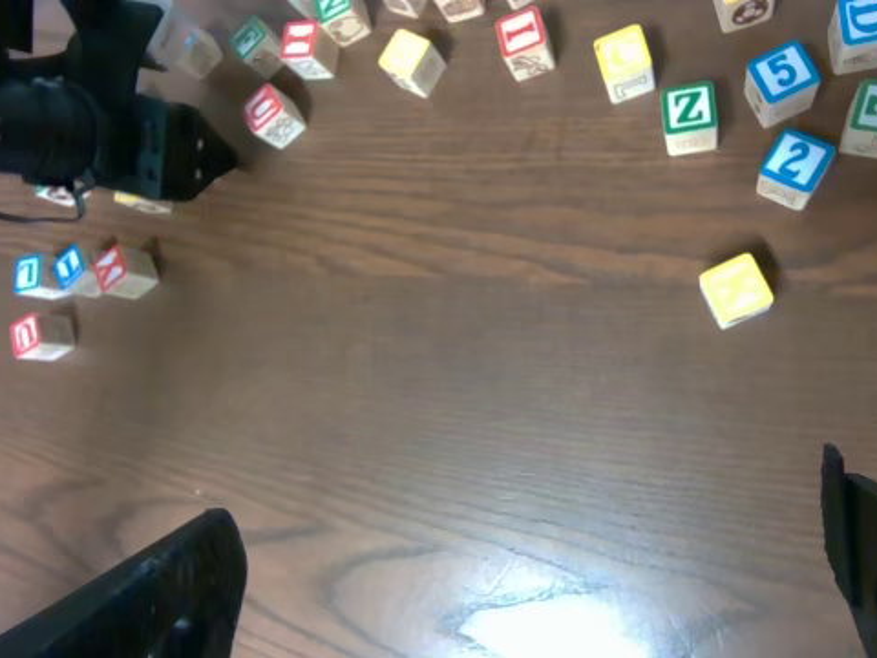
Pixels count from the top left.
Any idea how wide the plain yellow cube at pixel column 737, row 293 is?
To fit around the plain yellow cube at pixel column 737, row 293, the fingers should spread 3.2 cm.
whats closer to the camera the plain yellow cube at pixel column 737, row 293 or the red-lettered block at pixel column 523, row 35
Of the plain yellow cube at pixel column 737, row 293 and the red-lettered block at pixel column 523, row 35, nearest the camera position is the plain yellow cube.
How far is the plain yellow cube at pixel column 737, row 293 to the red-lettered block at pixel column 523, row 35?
From the plain yellow cube at pixel column 737, row 293 to the red-lettered block at pixel column 523, row 35 it is 21.5 cm.
